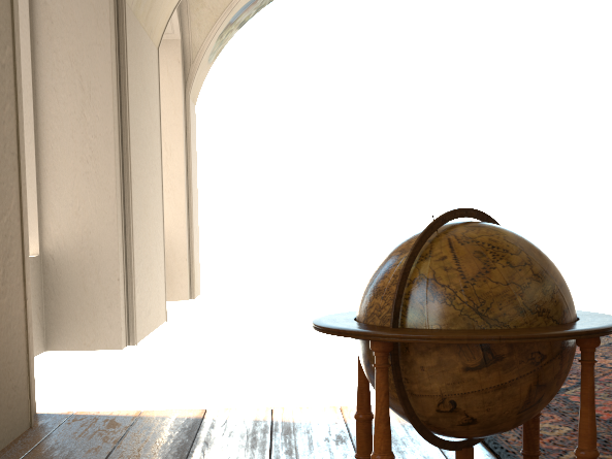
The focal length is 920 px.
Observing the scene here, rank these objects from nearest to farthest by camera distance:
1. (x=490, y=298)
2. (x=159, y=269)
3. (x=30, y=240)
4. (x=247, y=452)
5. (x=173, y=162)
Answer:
1. (x=490, y=298)
2. (x=247, y=452)
3. (x=30, y=240)
4. (x=159, y=269)
5. (x=173, y=162)

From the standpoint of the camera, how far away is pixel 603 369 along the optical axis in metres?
8.46

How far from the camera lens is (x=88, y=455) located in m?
5.55

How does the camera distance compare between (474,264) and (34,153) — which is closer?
(474,264)

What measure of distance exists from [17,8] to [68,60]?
3.93 m

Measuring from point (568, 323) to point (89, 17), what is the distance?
8493mm

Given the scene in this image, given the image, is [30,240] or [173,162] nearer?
[30,240]

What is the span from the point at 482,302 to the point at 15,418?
3.87 m

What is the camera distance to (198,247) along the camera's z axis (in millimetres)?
20373

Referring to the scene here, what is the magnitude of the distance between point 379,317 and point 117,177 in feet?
25.3

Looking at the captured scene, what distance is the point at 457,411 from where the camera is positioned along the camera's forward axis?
3483mm

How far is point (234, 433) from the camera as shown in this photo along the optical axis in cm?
610

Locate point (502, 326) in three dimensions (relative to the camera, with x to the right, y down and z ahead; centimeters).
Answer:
(73, 36, 339)

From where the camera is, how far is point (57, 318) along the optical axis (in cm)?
1073

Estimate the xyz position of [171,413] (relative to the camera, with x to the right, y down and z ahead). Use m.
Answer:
(-1.02, 1.39, 6.85)

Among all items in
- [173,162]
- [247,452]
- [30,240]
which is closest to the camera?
[247,452]

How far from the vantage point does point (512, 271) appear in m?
3.48

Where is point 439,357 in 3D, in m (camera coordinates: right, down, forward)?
(0.50, 0.48, 3.41)

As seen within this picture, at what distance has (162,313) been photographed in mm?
13857

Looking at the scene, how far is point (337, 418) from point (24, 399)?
2.23 m

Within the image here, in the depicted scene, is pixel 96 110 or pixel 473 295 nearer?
pixel 473 295

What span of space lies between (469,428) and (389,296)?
2.00 ft

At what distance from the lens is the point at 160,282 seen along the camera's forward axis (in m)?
13.7
